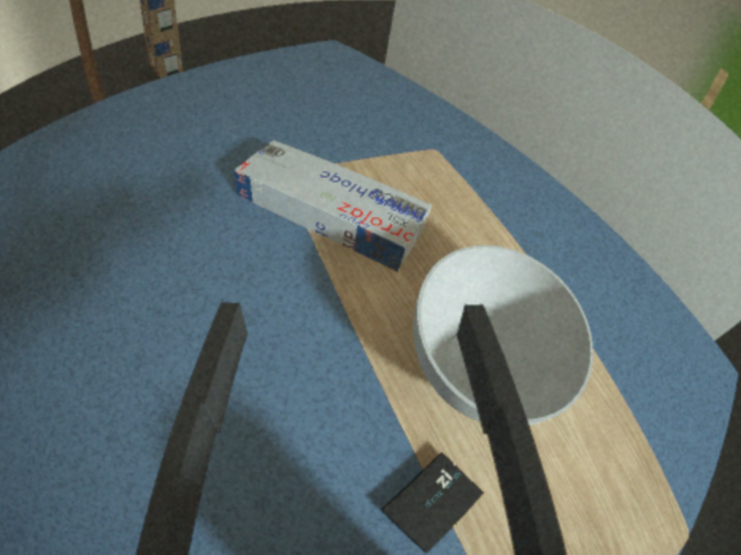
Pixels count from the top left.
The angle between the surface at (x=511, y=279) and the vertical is 21°.
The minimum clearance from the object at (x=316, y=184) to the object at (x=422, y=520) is 16.3cm.
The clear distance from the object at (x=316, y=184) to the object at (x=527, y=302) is 4.4cm.
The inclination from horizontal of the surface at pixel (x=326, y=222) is 90°.
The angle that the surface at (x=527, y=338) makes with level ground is 46°.
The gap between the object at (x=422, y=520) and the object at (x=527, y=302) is 3.3cm.
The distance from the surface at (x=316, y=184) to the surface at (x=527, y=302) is 22.0cm.
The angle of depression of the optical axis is 53°.
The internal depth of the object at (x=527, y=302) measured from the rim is 6.6cm.
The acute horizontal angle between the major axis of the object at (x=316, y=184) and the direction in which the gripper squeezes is 28°.
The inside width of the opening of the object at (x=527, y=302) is 13.3cm.
